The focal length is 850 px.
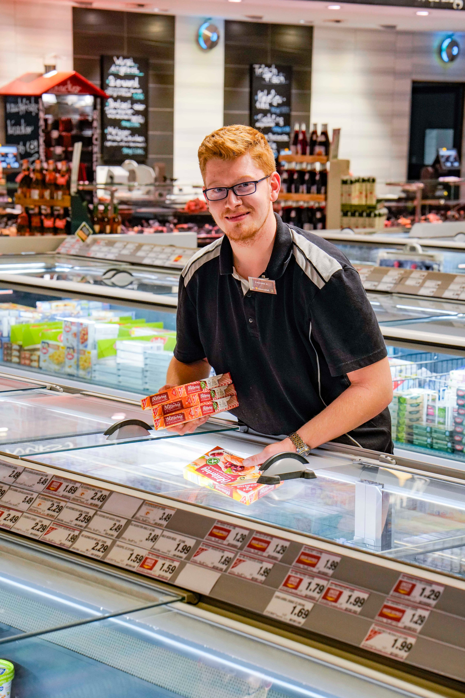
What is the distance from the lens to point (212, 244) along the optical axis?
1.92m

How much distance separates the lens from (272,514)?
1227 millimetres

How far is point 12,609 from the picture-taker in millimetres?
1328

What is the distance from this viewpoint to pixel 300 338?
5.76 feet

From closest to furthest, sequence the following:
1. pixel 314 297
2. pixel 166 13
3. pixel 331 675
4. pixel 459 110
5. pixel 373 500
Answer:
1. pixel 331 675
2. pixel 373 500
3. pixel 314 297
4. pixel 166 13
5. pixel 459 110

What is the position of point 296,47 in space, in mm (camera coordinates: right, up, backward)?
(919, 4319, -12211)

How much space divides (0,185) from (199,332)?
476cm

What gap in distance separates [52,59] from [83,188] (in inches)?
201

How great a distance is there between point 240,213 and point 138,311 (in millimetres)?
2185

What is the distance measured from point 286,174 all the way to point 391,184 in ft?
3.49

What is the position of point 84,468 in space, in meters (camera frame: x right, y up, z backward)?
(-0.25, -0.20, -1.44)

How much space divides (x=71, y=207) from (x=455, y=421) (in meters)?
3.93

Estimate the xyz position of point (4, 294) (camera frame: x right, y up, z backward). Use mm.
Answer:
(-1136, 269, -4242)

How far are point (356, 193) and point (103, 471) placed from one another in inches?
243

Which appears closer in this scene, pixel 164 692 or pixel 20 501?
pixel 164 692

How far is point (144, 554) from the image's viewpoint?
1271 mm

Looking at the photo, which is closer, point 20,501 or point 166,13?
point 20,501

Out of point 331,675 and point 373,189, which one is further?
point 373,189

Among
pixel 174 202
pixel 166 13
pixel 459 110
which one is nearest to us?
pixel 174 202

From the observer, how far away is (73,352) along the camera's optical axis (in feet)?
12.3

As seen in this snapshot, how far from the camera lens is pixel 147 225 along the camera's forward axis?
659cm

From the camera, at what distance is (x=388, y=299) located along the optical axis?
3721mm

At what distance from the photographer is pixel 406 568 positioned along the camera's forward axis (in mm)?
1064
